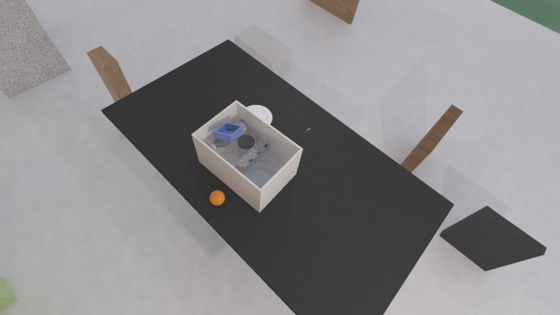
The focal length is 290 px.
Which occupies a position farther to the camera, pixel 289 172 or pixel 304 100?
pixel 304 100

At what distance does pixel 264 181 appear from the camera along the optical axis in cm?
135.8

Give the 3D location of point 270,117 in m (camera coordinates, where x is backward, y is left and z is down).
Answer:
(-1.549, 0.048, -0.212)

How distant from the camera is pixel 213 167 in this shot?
1.296m

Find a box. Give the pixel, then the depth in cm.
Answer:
(252, 156), 124.6 cm

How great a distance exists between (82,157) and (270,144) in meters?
1.764

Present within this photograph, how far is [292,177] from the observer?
138.2cm

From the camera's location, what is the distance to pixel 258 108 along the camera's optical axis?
1577mm

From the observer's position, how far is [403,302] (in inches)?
76.51

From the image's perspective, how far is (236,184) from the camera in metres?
1.233

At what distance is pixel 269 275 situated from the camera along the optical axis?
115.4 cm

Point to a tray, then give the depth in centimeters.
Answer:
(224, 130), 129.1 centimeters

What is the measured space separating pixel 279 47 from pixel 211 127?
1777mm

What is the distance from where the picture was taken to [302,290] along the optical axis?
1136 millimetres

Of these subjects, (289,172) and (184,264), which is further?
(184,264)

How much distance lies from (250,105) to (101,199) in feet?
4.549

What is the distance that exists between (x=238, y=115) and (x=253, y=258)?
0.641 meters

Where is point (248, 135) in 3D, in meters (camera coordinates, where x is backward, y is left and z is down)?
(-1.363, 0.146, -0.103)

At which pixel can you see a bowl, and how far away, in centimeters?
[260,173], 137.8 centimeters

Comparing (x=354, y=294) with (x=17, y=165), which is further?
(x=17, y=165)
